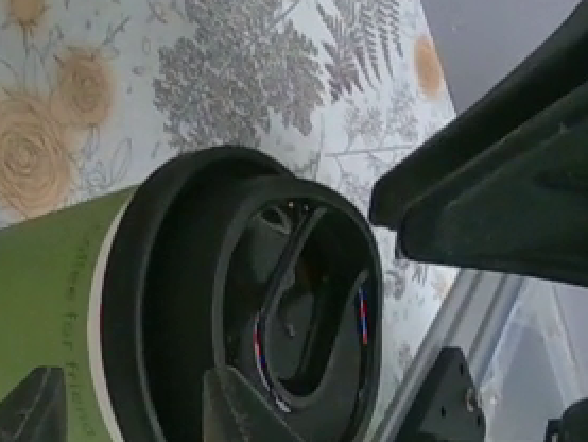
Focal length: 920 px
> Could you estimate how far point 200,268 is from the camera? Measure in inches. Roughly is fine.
I'd say 7 inches.
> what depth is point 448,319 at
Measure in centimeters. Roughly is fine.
Roughly 60 centimeters from the viewpoint.
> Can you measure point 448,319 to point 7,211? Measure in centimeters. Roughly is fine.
approx 37 centimeters
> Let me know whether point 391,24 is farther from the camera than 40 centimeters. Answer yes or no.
yes
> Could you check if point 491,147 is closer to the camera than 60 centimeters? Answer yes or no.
yes
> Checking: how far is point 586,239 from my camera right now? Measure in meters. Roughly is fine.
Around 0.23 meters.
